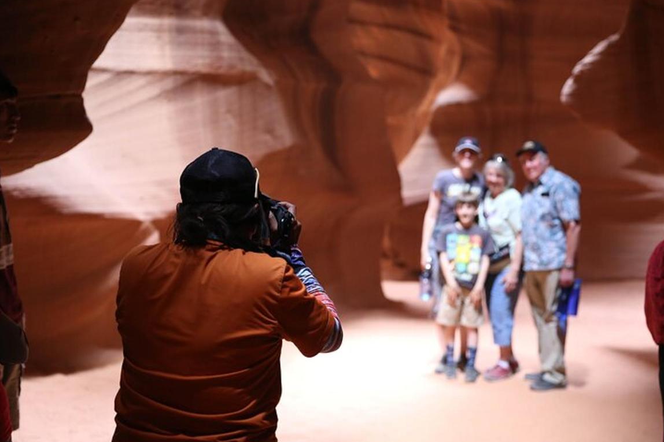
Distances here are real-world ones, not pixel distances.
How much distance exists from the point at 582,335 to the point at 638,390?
2035mm

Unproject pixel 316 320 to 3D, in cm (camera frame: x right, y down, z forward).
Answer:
(-4, 28, 229)

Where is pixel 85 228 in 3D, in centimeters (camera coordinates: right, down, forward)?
(-186, 6, 626)

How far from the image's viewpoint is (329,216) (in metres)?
8.74

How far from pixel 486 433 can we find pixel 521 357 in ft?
6.84

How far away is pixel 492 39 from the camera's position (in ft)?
37.6

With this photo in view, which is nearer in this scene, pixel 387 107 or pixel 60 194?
pixel 60 194

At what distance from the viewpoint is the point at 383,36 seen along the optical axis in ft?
42.9

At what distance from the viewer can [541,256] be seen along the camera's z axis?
19.0 feet

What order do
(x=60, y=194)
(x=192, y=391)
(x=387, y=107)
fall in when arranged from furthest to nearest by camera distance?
(x=387, y=107)
(x=60, y=194)
(x=192, y=391)

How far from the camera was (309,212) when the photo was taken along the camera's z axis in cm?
832

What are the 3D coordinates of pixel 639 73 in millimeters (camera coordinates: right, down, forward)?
(2133, -1021, 5749)

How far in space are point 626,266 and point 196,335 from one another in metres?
9.60

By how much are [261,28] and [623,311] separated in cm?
499

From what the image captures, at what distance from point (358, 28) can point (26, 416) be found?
9.00 m

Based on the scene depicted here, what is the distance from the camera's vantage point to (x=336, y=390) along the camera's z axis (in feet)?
19.9

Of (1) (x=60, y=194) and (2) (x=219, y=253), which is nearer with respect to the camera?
(2) (x=219, y=253)

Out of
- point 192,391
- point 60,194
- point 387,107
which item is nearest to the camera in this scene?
point 192,391

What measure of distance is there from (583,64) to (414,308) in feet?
13.6

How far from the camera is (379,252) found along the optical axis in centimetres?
947

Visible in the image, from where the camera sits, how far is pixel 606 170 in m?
11.1

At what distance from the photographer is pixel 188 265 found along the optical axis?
231 cm

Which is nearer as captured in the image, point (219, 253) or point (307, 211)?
point (219, 253)
